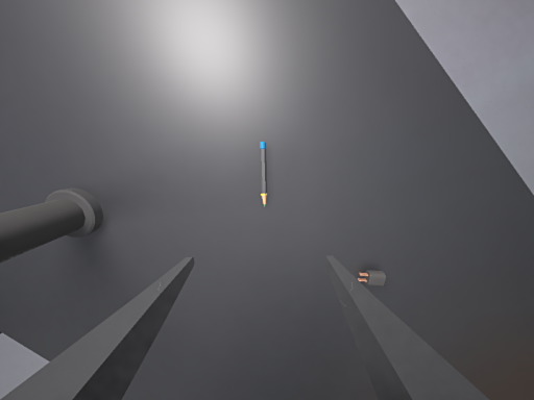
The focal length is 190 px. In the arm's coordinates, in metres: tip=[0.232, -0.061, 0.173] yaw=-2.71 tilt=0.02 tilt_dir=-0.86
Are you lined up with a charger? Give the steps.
Charger: pixel (373, 277)
Where the gripper would land: (266, 196)
Error right in the image ≈ 0.198 m
Error up in the image ≈ -0.154 m
Image right, in the arm's axes = (cos(yaw), sin(yaw)) = (cos(-2.71), sin(-2.71)) = (-0.908, -0.418)
Image up, in the arm's axes = (-sin(yaw), cos(yaw)) = (0.418, -0.908)
Move = error right × image right + error up × image up = 0.198 × (-0.908, -0.418) + (-0.154) × (0.418, -0.908) = (-0.244, 0.057) m
Goal = tip + move = (0.232, -0.061) + (-0.244, 0.057) = (-0.012, -0.004) m
Length of the move = √((-0.244)² + 0.057²) = 0.251 m
Lined up (within 0.02 m)? 0.251 ≥ 0.02, so no
